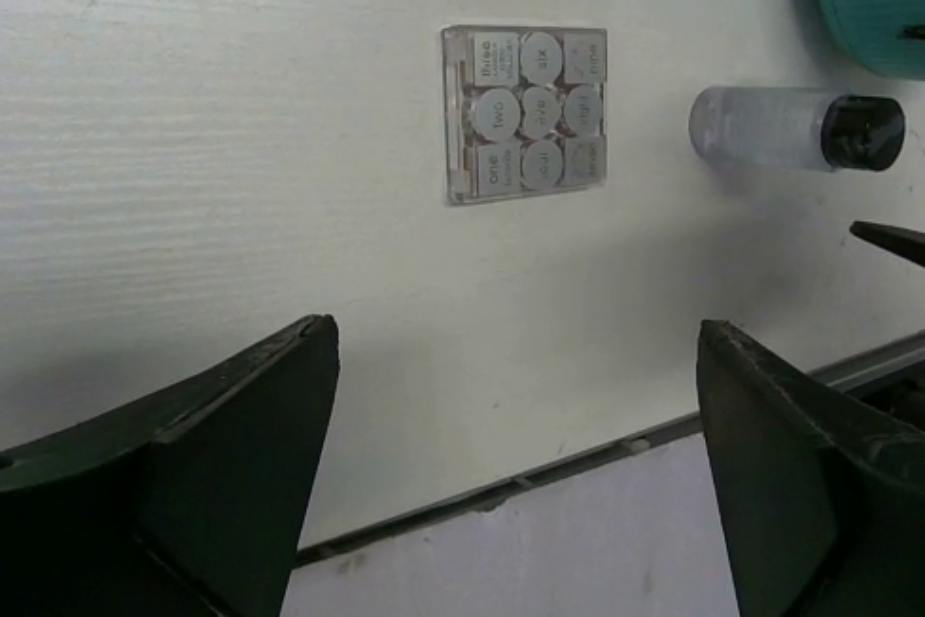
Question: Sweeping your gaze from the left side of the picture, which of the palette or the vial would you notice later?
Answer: the vial

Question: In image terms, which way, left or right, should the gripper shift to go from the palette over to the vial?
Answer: right

